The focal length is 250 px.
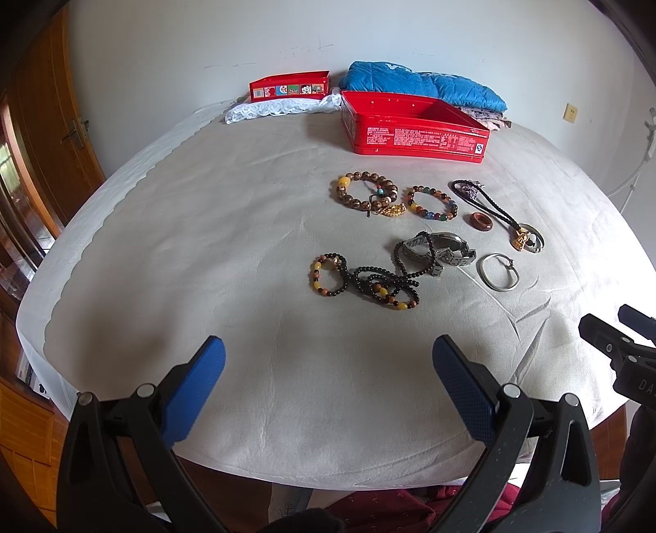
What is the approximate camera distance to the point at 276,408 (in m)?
0.146

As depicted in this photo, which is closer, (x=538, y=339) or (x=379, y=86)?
(x=538, y=339)

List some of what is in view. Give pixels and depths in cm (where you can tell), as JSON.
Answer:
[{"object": "beige bed sheet", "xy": [205, 246], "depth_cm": 24.3}, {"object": "brown ring", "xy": [481, 222]}, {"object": "metal watch", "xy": [445, 248], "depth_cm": 21.5}, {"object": "wooden door", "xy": [45, 123]}, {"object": "gold charm", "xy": [520, 240], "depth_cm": 23.4}, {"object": "silver bangle", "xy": [498, 272]}]

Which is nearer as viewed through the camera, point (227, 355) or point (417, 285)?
point (227, 355)

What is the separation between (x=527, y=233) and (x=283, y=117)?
570mm

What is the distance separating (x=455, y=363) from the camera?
84 mm

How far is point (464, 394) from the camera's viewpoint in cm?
7.4

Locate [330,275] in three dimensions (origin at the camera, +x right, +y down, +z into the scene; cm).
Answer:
(0.1, 0.5, 21.6)

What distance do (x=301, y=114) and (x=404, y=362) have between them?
599 mm

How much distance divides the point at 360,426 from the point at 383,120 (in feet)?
1.238

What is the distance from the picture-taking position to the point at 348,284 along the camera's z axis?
0.208 m

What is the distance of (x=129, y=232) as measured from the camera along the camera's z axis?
27.0cm

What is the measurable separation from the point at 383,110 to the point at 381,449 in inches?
24.48

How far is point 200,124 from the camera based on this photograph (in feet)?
1.974

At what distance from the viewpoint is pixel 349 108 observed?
0.366 m

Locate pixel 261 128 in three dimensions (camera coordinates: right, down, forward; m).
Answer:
(-0.149, -0.311, 0.479)

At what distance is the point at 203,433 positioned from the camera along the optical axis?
131 millimetres

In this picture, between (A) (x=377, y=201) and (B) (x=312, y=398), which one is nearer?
(B) (x=312, y=398)
